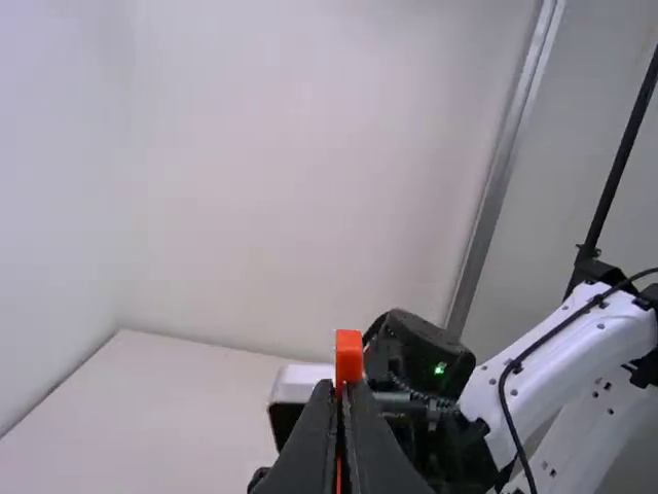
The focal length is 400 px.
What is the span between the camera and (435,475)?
27.9cm

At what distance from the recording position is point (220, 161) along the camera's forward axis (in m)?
0.872

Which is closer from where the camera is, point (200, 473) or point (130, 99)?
point (200, 473)

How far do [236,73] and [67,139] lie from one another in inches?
13.42

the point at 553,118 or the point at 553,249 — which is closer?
the point at 553,118

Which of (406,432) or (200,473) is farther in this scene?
(200,473)

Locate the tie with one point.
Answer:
(349, 355)

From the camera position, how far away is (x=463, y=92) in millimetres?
836

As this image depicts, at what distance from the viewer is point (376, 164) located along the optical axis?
87.8cm

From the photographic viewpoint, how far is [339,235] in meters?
0.923

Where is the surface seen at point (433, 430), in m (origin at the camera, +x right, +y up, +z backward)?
(0.068, -0.129, -0.286)

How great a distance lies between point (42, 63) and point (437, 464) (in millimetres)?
724

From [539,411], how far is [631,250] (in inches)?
31.05

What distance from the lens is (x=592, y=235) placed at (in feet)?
2.001

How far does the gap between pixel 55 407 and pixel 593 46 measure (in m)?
1.218

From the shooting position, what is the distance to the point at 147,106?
83.8cm

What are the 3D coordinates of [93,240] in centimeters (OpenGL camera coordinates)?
(-49.2, 2.1, -80.0)

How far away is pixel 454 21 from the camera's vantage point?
79.6 centimetres
